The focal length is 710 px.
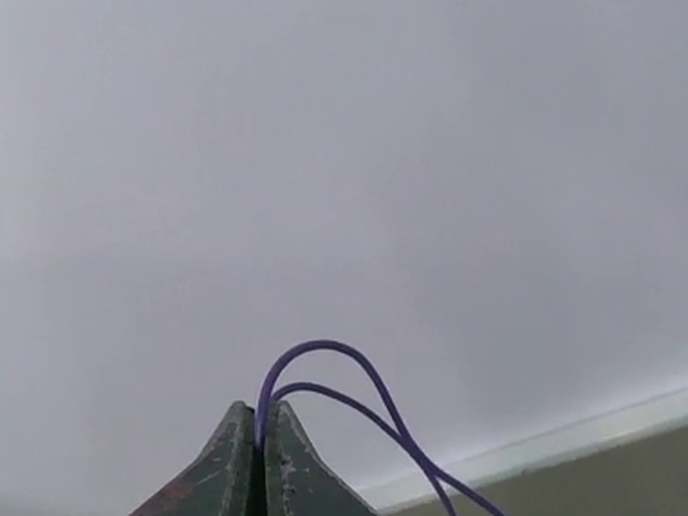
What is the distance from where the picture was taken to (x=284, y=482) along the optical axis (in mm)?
95

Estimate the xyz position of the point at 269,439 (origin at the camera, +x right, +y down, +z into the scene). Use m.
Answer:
(-0.012, 0.030, 0.116)

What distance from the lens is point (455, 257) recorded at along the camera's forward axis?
46.5cm

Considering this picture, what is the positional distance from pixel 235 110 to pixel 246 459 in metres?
0.302

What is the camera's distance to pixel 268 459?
4.24 inches

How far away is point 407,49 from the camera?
0.361m

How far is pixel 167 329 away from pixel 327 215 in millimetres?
163

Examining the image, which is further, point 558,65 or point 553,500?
point 553,500

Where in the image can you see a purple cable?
(325, 374)

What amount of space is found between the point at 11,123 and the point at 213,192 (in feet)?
0.392

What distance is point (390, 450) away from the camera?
2.103 ft

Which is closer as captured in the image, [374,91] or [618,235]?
[374,91]

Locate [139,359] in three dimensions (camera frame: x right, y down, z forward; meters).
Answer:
(-0.160, 0.080, 0.539)

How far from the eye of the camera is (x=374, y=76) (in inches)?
14.61

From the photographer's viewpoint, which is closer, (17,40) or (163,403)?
(17,40)

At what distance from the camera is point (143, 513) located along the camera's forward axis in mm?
84

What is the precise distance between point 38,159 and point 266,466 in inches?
13.85

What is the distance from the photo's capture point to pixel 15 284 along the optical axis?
1.563 feet
